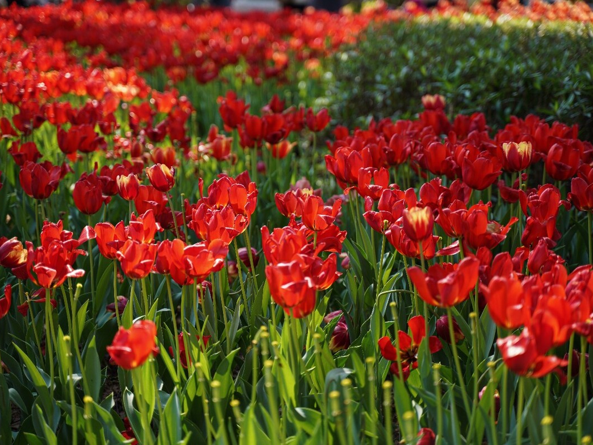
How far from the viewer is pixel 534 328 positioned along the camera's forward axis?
1.22m

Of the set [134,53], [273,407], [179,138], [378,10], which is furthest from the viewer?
[378,10]

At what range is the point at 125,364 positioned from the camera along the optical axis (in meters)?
1.28

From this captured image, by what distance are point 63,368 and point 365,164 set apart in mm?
1147

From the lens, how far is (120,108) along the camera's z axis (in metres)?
5.14

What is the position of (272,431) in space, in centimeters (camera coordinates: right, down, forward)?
(-5, 44, 149)

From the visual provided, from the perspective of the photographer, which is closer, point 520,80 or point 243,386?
point 243,386

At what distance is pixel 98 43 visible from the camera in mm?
7360

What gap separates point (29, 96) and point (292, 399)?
2.66 meters

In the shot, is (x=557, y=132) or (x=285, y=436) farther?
(x=557, y=132)

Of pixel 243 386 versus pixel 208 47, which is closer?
pixel 243 386

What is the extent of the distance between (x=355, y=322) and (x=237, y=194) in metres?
0.54

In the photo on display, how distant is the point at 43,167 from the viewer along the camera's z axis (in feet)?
7.50

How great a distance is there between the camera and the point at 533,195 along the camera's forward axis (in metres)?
1.95

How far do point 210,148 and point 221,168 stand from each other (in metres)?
0.31

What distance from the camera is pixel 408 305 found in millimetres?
2260

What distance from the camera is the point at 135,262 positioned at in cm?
159

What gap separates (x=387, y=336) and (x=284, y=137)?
1.55 metres

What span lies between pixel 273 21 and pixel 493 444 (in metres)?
8.98

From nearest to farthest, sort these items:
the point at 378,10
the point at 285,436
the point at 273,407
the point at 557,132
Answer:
the point at 273,407
the point at 285,436
the point at 557,132
the point at 378,10

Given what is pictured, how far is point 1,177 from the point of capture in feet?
10.8

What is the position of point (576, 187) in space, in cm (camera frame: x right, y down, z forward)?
(82, -10, 205)

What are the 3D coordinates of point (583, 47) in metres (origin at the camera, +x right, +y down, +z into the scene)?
(1.67, -1.02, 4.10)
